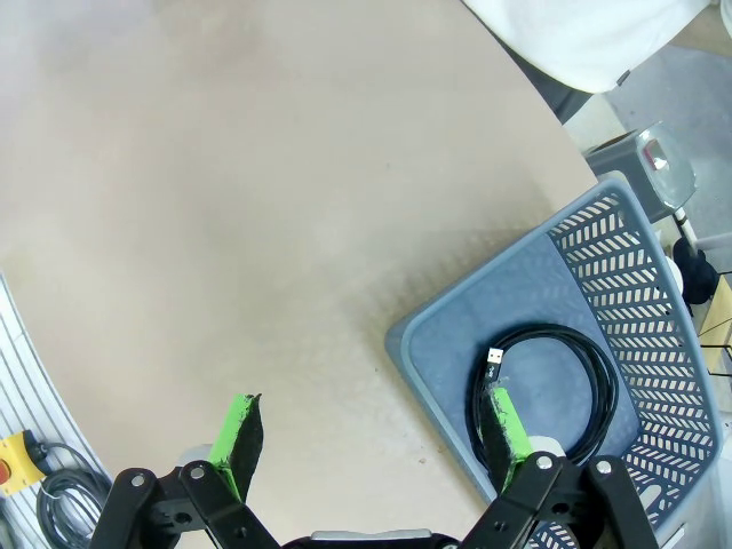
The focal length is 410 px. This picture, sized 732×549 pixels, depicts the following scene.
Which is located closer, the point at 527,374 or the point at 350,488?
the point at 350,488

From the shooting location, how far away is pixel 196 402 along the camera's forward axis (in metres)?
0.336

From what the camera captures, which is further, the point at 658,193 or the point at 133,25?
the point at 658,193

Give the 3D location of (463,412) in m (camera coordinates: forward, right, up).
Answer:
(0.365, 0.090, -0.120)

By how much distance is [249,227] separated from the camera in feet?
1.163

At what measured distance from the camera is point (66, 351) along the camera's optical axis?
1.050 feet

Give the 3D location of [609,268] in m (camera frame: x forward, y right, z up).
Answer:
(0.337, 0.223, 0.014)

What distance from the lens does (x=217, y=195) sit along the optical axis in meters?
0.352

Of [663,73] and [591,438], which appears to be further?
[663,73]

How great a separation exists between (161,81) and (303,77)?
0.486 feet

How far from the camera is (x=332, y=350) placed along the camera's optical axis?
0.357 metres

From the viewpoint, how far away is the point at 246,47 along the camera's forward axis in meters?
0.367

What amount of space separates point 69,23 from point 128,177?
26.1 centimetres

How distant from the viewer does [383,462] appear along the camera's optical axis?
0.355m

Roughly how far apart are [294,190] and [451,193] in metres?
0.147

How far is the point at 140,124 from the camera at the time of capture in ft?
1.137

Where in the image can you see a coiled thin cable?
[572, 389]

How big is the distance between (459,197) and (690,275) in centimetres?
156.4
